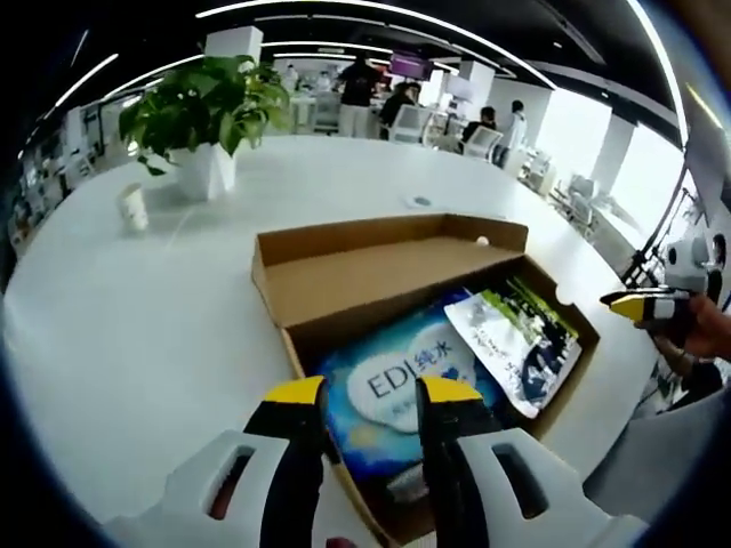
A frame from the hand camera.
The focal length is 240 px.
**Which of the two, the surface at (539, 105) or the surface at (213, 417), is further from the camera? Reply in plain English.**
Ranking the surface at (539, 105) and the surface at (213, 417) by depth, the farther comes out as the surface at (539, 105).

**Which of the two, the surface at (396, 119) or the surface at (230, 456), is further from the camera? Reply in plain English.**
Ranking the surface at (396, 119) and the surface at (230, 456) by depth, the farther comes out as the surface at (396, 119).

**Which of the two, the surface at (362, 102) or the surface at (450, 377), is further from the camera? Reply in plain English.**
Ranking the surface at (362, 102) and the surface at (450, 377) by depth, the farther comes out as the surface at (362, 102).

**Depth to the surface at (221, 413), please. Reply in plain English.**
In camera coordinates, the surface at (221, 413) has a depth of 6.4 in.

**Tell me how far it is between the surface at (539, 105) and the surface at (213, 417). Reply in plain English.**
The distance of the surface at (539, 105) from the surface at (213, 417) is about 257.2 in.

